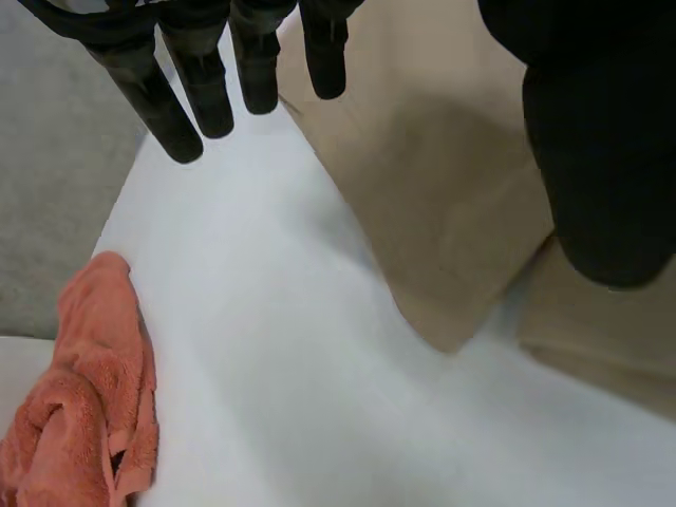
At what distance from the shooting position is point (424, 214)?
0.217m

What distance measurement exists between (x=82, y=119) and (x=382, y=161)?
422 millimetres

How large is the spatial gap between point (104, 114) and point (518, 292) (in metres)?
0.517

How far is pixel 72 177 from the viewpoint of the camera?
1.661 ft

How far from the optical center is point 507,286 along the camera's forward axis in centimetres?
18.3

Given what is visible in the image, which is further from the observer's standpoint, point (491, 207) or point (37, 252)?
point (37, 252)

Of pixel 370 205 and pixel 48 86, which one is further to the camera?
pixel 48 86

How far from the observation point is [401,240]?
8.74 inches

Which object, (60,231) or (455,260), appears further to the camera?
(60,231)

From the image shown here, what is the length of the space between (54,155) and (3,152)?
4.6 cm

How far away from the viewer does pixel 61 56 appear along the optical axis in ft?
1.470

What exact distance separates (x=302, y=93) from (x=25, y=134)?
35.5 centimetres

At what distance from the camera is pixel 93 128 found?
49.7cm

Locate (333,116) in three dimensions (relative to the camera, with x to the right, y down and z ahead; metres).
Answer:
(-0.004, -0.095, 0.282)

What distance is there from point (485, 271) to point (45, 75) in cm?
50.7

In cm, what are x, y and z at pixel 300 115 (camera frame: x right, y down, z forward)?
(-2.9, -10.5, 30.7)

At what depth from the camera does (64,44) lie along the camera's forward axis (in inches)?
17.55

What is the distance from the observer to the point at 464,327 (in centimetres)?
18.8

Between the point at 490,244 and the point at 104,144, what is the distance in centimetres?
50.1

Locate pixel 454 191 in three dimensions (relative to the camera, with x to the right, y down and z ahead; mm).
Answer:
(58, -33, 210)

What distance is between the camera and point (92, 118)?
0.492 meters
